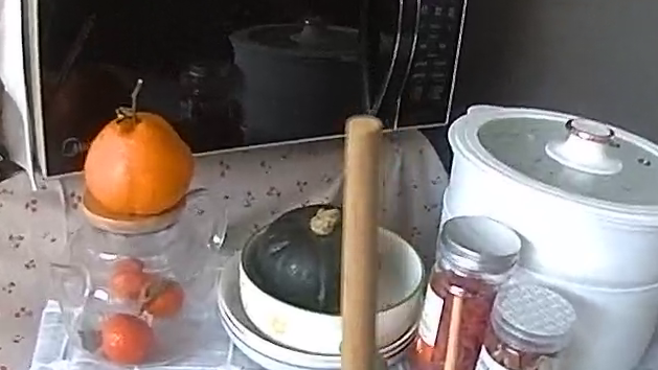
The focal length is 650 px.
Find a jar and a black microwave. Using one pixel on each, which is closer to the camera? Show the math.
Jar: at (478, 251), depth ≈ 42.4 cm
Black microwave: at (264, 10), depth ≈ 54.7 cm
Depths: 42.4 < 54.7
Closer: jar
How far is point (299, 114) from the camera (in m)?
0.627
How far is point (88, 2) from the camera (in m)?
0.453
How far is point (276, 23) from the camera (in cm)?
56.1
